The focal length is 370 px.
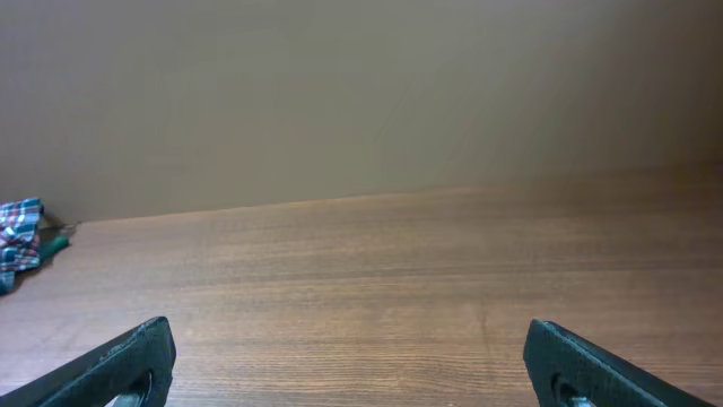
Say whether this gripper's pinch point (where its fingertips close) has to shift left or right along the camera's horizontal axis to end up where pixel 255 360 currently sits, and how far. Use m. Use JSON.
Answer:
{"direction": "left", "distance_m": 0.094}

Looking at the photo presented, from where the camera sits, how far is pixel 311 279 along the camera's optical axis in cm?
43.7

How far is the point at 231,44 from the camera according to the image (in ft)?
1.735

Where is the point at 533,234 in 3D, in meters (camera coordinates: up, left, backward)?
(-0.039, -0.217, -0.450)

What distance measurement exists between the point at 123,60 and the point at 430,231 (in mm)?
527

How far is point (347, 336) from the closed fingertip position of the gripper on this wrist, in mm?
268

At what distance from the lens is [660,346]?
0.287 m

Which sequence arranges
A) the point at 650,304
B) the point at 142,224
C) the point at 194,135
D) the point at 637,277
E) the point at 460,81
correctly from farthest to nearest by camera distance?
the point at 142,224, the point at 194,135, the point at 460,81, the point at 637,277, the point at 650,304

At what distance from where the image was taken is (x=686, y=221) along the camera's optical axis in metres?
0.426

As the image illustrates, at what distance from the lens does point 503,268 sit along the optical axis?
15.79 inches

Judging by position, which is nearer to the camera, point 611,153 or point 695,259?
point 695,259

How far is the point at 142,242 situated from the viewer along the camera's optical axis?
0.595 metres

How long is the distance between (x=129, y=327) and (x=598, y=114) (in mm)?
672

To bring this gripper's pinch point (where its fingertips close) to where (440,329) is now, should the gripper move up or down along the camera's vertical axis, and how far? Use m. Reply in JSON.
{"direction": "down", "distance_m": 0.082}

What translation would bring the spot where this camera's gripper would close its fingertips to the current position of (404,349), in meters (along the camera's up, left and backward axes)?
(-0.095, -0.042, -0.228)

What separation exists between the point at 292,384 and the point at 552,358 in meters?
0.272

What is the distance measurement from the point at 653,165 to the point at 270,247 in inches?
23.26

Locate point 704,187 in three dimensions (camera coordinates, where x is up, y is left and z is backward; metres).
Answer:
(0.021, -0.467, -0.489)

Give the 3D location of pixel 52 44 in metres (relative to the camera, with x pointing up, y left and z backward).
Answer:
(0.242, 0.467, -0.555)

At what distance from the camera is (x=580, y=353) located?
0.245 feet

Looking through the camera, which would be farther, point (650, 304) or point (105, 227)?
point (105, 227)

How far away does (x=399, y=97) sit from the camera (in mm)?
544

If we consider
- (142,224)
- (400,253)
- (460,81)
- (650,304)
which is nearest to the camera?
(650,304)

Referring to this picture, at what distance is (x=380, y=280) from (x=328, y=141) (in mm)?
264

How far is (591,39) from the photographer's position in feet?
1.574

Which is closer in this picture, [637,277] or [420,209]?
[637,277]

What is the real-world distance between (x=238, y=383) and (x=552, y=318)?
0.934 ft
